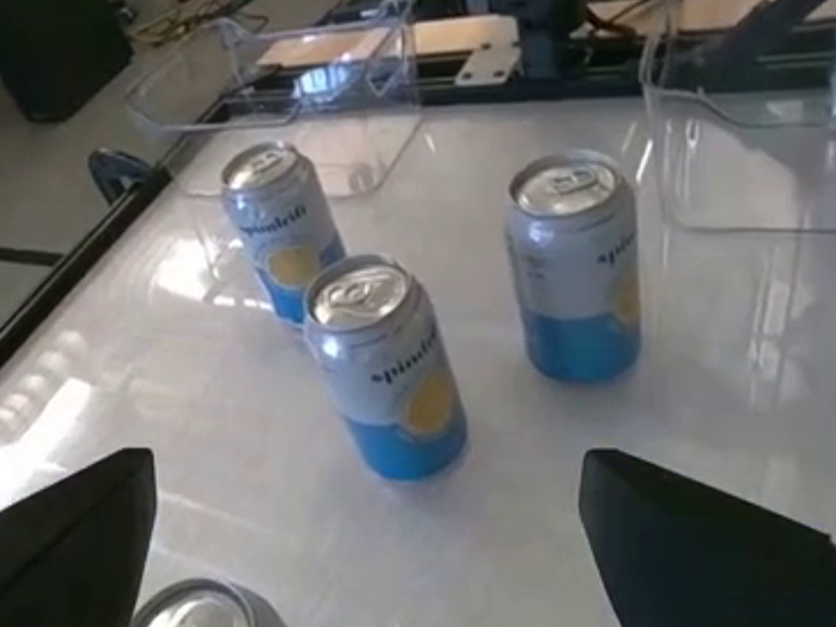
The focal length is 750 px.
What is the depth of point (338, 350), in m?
0.359
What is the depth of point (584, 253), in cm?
36.2
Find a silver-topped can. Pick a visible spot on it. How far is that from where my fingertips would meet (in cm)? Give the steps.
Where the fingertips would meet: pixel (380, 485), depth ~ 11.0 cm
Silver-topped can: pixel (573, 203), depth ~ 35.9 cm
Forward = object depth - fingertip depth = 35.9 - 11.0 = 24.9 cm
Right of the fingertips ~ 11.6 cm
Down from the fingertips ~ -9.3 cm
Total distance = sqrt(forward**2 + right**2 + down**2) = sqrt(24.9**2 + 11.6**2 + (-9.3)**2) = 29.0 cm
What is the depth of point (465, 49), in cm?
74.1
